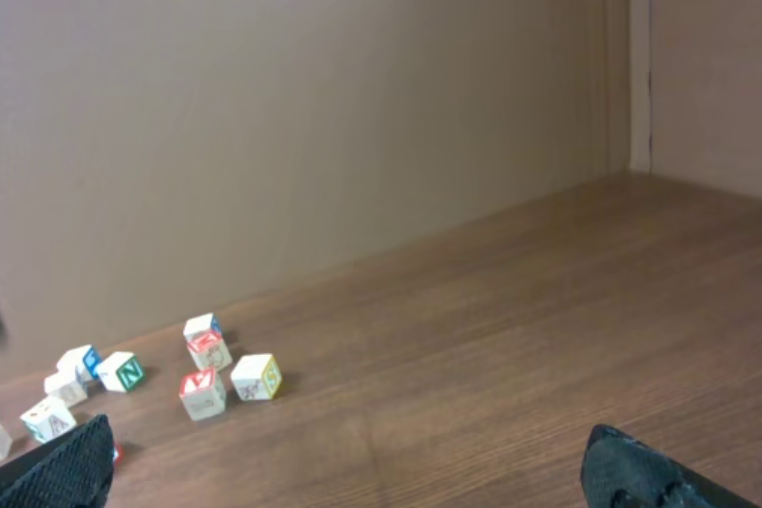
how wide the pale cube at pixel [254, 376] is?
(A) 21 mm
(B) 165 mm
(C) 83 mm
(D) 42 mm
D
